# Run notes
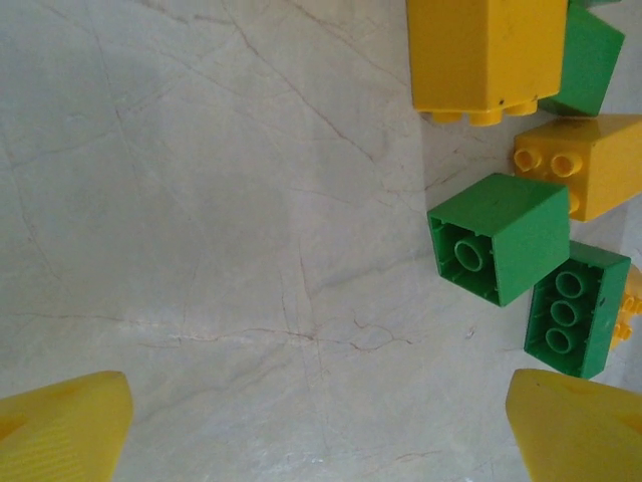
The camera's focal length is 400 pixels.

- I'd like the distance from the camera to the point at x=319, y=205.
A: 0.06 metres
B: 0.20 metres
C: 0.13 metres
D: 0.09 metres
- C
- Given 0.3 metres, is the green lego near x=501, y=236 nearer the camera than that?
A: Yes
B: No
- A
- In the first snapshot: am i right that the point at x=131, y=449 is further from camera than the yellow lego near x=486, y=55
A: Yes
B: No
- A
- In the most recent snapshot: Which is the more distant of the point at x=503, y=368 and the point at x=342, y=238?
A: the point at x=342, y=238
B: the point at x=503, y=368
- B
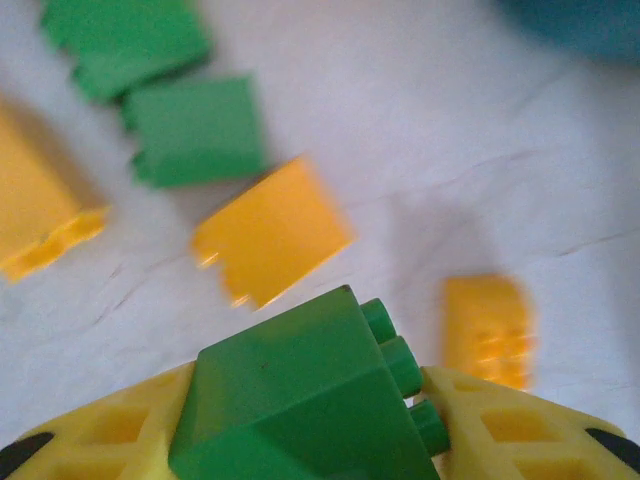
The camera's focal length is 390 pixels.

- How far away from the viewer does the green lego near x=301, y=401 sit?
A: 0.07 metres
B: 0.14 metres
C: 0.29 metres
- A
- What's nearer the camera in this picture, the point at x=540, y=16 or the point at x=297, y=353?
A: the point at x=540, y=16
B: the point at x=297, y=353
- B
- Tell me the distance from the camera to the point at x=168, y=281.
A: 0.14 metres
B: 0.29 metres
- A
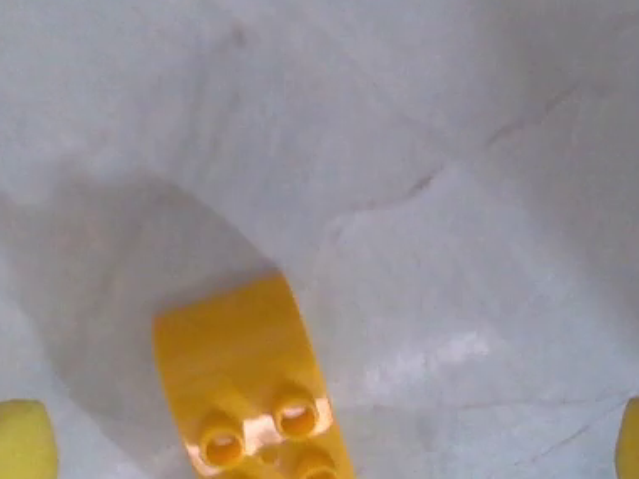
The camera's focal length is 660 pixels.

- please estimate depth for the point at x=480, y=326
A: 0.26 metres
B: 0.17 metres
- B
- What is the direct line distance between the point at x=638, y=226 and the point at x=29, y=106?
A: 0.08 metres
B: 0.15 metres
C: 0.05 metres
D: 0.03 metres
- B
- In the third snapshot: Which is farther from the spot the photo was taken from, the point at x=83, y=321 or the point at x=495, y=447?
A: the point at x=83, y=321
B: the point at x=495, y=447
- B
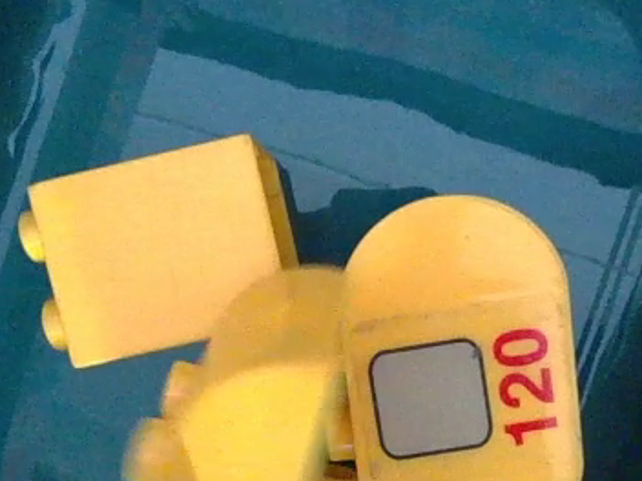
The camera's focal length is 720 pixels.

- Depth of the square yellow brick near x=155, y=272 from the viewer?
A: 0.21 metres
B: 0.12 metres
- B
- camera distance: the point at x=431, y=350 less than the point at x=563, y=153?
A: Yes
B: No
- A
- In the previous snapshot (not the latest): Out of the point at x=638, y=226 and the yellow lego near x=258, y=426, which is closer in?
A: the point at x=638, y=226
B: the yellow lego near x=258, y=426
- B
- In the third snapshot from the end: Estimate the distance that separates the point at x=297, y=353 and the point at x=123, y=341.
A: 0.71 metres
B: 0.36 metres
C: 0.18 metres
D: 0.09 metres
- D
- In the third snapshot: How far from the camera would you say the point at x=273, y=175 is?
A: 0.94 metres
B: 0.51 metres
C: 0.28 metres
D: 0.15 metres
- D
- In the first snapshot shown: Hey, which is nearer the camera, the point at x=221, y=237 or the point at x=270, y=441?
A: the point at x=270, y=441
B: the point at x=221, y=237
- B
